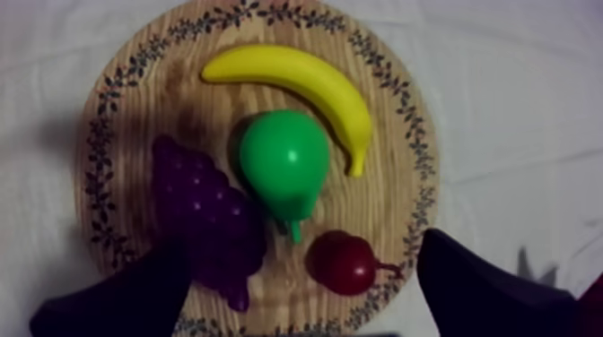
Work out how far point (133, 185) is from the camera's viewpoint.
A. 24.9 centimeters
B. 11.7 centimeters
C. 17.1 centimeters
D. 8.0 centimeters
A
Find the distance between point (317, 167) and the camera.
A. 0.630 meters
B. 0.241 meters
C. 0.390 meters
B
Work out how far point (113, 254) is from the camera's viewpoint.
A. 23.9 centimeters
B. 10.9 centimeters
A
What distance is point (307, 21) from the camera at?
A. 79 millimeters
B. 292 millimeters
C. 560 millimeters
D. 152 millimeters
B
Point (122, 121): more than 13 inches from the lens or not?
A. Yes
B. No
B
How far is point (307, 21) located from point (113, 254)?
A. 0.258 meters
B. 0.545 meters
A
